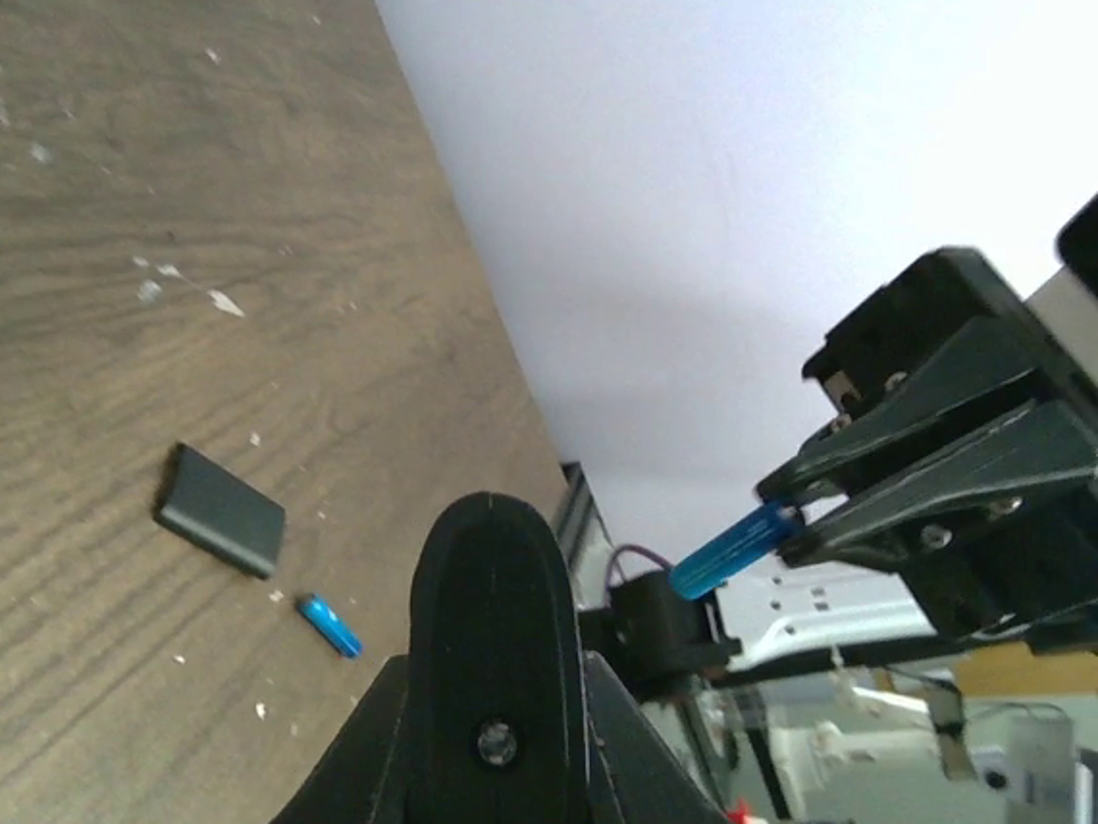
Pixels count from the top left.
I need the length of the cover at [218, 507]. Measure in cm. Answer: Approximately 6.3 centimetres.
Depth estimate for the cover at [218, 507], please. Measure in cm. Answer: Approximately 32.8 centimetres.
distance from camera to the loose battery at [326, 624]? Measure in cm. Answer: Approximately 37.1 centimetres.
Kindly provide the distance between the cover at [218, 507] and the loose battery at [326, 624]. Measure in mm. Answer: Approximately 85 millimetres.
